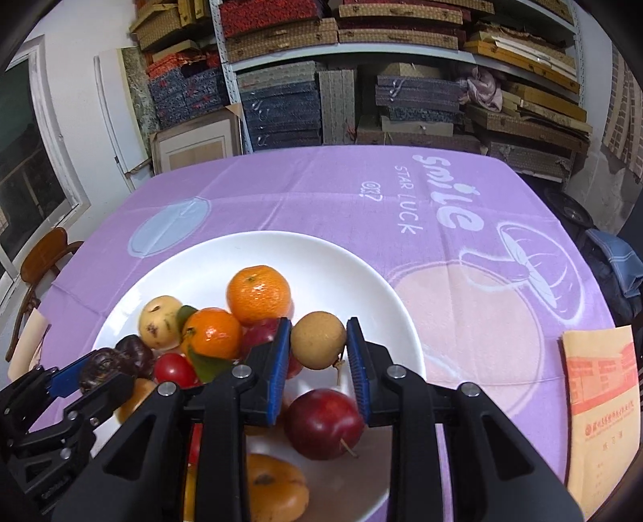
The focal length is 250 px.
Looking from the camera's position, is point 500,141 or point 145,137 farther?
point 145,137

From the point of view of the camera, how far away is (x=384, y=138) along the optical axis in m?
1.025

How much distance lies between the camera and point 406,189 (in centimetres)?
33.0

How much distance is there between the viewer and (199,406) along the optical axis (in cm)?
6.6

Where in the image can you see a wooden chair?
(44,257)

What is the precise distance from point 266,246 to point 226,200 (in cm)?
19.9

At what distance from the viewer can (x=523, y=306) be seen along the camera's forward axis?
0.559 ft

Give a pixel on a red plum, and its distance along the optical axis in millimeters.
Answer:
(324, 424), 98 millimeters

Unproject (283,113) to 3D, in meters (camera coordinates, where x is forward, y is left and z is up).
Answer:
(1.061, 0.168, 0.757)

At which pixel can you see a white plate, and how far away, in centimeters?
(342, 273), 19.0 centimeters

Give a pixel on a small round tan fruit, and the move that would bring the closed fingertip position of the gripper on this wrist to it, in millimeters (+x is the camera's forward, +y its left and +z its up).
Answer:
(318, 339), offset (-20, 1, 2)

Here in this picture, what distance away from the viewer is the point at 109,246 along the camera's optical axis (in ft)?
1.132

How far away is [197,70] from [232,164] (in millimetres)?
1230

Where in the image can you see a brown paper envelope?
[599,402]

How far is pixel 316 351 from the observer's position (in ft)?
0.355

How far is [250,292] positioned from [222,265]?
0.080 metres

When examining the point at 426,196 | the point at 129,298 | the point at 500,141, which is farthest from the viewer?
the point at 500,141

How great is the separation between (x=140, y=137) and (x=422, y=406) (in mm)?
1744

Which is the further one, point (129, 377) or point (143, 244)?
point (143, 244)

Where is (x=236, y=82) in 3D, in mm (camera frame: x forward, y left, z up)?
(959, 415, 936)

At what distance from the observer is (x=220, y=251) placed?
0.225 metres

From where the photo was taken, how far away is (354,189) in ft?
1.124
